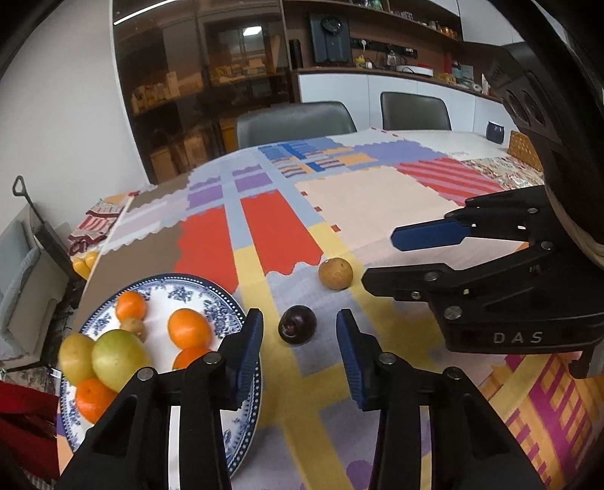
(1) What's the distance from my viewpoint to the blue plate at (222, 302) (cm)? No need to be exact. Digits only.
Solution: 18
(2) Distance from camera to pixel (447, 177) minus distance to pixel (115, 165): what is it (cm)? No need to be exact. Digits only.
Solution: -70
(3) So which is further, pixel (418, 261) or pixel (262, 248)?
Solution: pixel (262, 248)
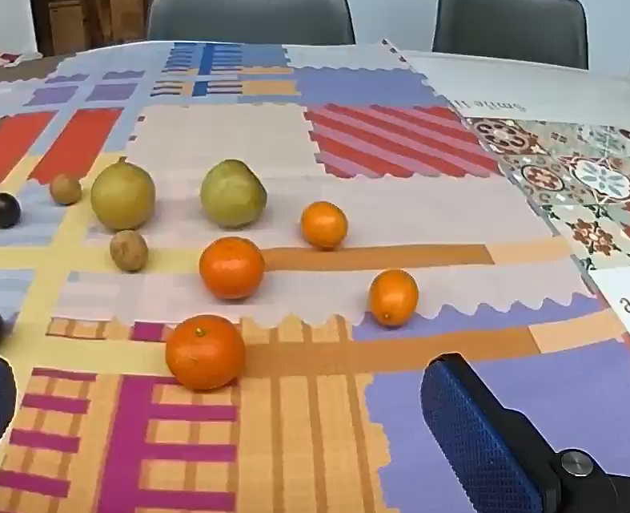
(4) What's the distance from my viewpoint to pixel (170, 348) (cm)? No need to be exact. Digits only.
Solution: 24
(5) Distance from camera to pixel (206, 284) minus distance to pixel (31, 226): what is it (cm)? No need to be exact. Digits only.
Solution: -5
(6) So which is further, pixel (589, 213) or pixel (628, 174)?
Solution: pixel (628, 174)
